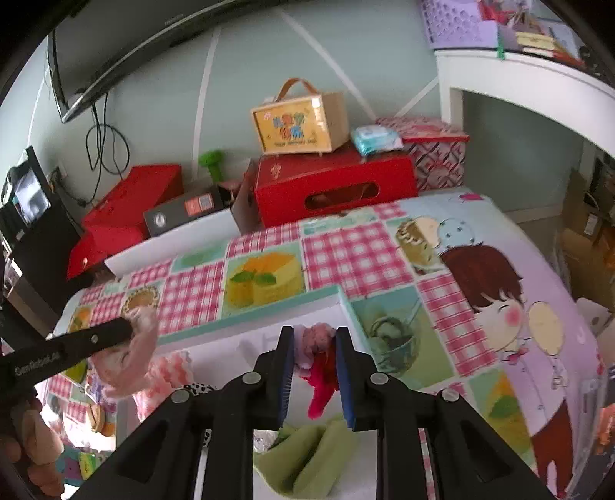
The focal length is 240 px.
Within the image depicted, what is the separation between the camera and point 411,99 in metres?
0.519

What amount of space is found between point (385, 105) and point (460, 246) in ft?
1.715

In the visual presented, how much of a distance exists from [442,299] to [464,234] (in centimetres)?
12.1

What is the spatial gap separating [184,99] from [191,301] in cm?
58.3

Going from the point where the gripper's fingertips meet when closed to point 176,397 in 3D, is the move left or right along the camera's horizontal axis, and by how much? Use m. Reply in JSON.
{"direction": "left", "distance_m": 0.046}

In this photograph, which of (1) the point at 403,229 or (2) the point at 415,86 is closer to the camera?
(1) the point at 403,229

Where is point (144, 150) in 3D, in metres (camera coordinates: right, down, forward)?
(-0.532, -0.385, 0.537)

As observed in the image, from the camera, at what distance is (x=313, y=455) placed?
12.3 centimetres

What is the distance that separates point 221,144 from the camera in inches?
23.00

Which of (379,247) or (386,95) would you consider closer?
(379,247)

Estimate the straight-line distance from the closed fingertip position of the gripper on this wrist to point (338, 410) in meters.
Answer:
0.099

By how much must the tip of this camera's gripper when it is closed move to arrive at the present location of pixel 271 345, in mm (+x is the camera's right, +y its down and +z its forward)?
(-43, 42, 108)

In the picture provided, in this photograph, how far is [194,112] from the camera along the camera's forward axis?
1.643 ft

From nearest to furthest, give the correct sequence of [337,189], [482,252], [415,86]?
[482,252] → [337,189] → [415,86]

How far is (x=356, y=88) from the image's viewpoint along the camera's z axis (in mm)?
503

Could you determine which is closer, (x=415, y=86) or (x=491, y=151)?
(x=415, y=86)

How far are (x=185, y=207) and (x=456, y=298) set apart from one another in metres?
0.475

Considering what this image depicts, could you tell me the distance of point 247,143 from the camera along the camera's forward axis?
0.594m

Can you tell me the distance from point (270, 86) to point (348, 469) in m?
0.753

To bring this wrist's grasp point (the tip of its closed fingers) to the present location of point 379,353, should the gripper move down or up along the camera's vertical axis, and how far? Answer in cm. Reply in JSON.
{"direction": "down", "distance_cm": 4.2}

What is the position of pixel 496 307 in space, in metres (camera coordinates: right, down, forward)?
(0.202, 0.039, 0.198)

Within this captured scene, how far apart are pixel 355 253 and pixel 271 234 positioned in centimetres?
14.4

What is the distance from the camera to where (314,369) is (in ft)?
0.357

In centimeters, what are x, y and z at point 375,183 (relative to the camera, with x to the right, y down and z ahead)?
(12.8, -17.7, 44.0)

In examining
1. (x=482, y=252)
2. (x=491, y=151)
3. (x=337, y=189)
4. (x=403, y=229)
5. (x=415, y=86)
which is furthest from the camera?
(x=491, y=151)

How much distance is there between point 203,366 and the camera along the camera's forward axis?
23.2 centimetres

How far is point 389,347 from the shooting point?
212 mm
